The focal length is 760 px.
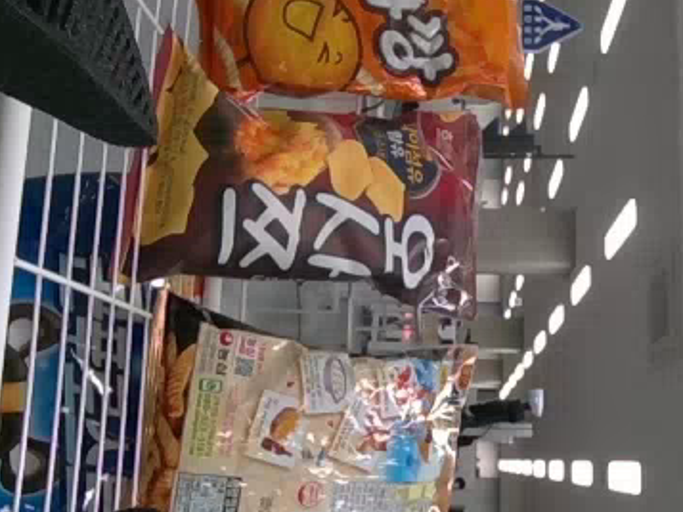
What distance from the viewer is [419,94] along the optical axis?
1.734 feet

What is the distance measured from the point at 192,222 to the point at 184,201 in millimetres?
12

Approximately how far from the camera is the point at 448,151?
0.542m

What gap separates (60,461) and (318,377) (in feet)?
0.551

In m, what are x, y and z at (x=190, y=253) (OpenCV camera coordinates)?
(-0.083, -0.001, 0.439)

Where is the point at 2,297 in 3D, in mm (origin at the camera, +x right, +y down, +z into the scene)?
(-127, 16, 306)

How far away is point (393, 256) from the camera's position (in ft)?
1.602

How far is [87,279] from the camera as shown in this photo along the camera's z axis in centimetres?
49.5

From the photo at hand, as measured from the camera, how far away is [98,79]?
0.464 feet

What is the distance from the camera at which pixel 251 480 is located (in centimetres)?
43.6

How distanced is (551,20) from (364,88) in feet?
18.516

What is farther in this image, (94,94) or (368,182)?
(368,182)

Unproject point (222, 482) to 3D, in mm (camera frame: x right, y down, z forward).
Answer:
(-67, 129, 432)

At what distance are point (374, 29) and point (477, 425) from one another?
3.964 metres

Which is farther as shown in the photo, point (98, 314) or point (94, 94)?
point (98, 314)

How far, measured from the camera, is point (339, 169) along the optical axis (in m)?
0.475

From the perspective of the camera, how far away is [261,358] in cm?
45.3

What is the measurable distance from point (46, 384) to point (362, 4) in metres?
0.315

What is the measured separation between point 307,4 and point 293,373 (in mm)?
243

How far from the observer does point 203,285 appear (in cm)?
55.8

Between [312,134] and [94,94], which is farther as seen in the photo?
[312,134]
